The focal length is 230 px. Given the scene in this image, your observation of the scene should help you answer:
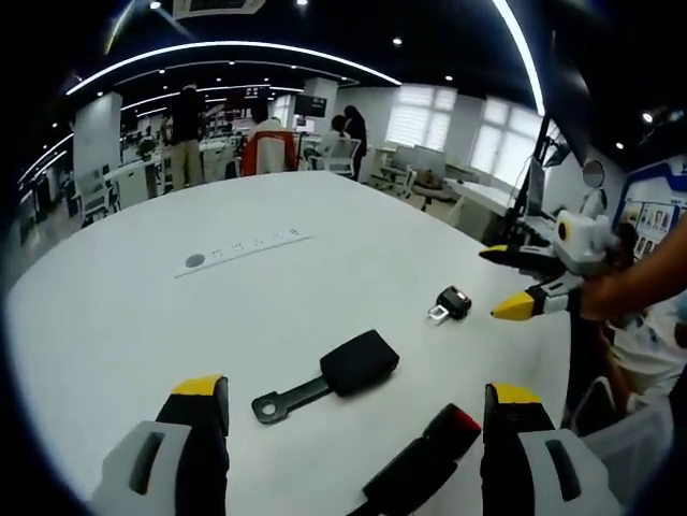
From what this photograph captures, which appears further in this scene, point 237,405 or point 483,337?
point 483,337

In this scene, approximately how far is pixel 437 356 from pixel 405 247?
0.964ft

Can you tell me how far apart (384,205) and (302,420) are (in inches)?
27.81

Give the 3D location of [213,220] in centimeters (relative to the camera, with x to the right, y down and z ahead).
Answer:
(-35.7, -14.7, 47.8)

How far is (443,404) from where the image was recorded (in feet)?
0.725

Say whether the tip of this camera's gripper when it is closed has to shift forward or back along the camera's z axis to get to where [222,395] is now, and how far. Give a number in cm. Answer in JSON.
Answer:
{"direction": "back", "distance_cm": 3.1}

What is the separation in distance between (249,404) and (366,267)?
1.002 ft

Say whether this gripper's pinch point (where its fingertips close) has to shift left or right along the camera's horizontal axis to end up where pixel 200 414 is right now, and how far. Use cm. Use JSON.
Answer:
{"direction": "left", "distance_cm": 6.3}

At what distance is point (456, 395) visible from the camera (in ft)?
0.763

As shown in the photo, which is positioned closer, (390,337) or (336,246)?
(390,337)

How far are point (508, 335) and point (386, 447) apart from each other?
0.949 feet

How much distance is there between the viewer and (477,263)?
528 millimetres

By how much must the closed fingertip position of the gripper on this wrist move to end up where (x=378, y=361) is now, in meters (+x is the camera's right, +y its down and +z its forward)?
(0.021, 0.028, 0.115)

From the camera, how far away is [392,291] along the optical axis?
0.374 m

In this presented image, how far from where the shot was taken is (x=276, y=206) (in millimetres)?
596

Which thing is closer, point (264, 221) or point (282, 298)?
point (282, 298)

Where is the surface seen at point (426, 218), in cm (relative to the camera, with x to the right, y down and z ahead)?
(24.0, -20.6, 72.9)

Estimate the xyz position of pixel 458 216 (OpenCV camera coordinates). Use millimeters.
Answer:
(1082, -662, 2162)

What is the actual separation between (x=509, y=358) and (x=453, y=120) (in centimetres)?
476.8

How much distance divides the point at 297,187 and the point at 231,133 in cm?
266.6

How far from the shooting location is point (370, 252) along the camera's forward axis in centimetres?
46.8

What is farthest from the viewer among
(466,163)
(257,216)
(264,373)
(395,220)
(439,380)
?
(466,163)

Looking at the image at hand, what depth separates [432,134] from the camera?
12.413 feet

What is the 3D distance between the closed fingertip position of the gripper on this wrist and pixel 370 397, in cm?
12.6

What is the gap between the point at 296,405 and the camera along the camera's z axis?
0.197 metres

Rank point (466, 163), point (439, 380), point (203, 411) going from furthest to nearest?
point (466, 163) > point (439, 380) > point (203, 411)

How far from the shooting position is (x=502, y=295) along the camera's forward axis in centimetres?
43.1
